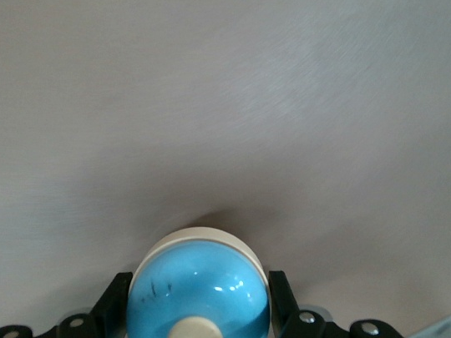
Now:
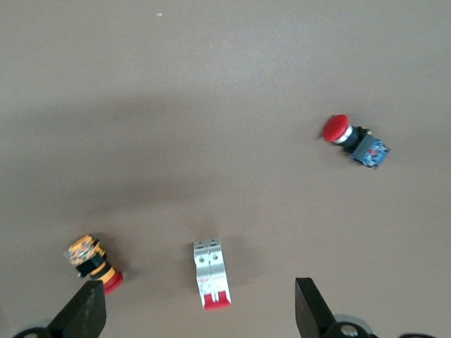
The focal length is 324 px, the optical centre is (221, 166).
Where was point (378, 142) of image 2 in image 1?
out of view
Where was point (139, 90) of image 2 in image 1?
[144, 19]
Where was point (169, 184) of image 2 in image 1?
[286, 220]
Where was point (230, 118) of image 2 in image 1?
[380, 4]
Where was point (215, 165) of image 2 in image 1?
[382, 134]
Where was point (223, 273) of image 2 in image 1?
out of view
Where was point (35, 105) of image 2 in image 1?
out of view
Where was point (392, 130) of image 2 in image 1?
out of view
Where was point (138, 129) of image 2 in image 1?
[169, 111]
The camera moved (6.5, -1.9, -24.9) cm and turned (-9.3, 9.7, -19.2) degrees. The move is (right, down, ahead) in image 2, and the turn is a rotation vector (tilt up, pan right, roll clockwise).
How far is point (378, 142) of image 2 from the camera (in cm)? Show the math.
In image 1: out of view, so can't triangulate
Depth ~ 39.9 cm
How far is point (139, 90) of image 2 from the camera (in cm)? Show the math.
In image 1: (144, 19)
Lens distortion: small
With the camera's turn undone = (144, 19) rotated by (9.3, -9.7, 19.2) degrees = (145, -89)
Disparity in y = -89 - 90 = -179 px
Pixels from centre = -89 - 166 = -255 px
Depth = (focal length * move down - pixels from centre * move ahead) / disparity = (324 * (-1.9) - (-255) * (-24.9)) / (-179) = (-615.6 - 6349.5) / (-179) = -6965.1 / (-179) = 38.9 cm
